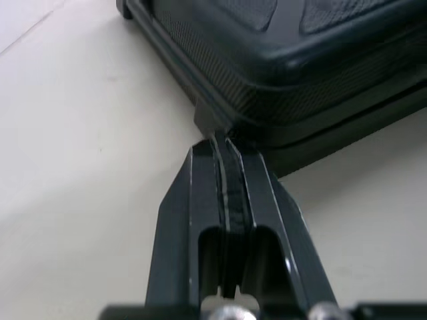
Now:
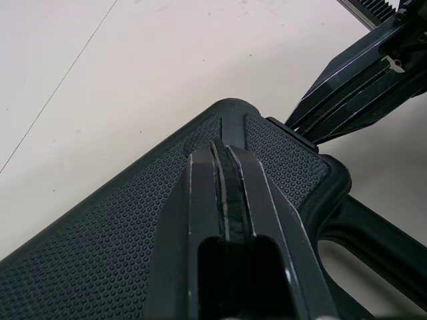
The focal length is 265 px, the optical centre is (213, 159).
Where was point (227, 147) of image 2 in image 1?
on the gripper
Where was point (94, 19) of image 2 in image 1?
out of view
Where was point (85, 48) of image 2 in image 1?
out of view
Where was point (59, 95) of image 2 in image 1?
out of view
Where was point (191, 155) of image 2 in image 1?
on the gripper
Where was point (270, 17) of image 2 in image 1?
out of view
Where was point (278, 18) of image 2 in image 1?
out of view
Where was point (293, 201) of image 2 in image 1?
on the gripper
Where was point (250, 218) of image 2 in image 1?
on the gripper
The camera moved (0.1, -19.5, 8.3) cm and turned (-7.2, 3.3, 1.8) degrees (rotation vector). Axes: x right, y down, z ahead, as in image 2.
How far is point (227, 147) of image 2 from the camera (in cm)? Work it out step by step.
Same point in image 1: it moves with the camera, so can't triangulate
Depth by eye: about 8.2 cm
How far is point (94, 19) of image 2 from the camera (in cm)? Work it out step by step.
Same point in image 1: out of view, so can't triangulate
Depth by eye: about 24.5 cm
